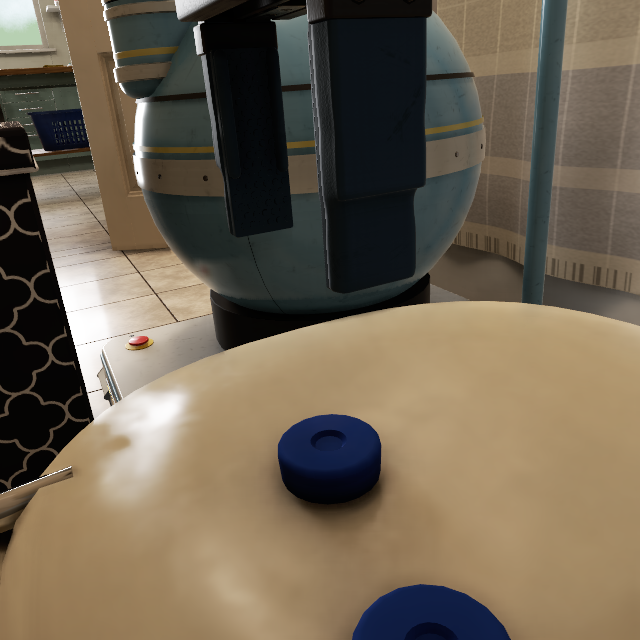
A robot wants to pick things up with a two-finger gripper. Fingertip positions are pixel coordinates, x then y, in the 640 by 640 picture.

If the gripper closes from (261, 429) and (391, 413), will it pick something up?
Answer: No

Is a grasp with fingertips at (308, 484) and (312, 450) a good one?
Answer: No

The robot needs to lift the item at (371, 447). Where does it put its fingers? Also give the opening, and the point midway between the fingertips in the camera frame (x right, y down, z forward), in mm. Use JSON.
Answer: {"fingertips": [[256, 472], [405, 459]], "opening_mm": 66, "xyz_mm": [5, 65, 248]}

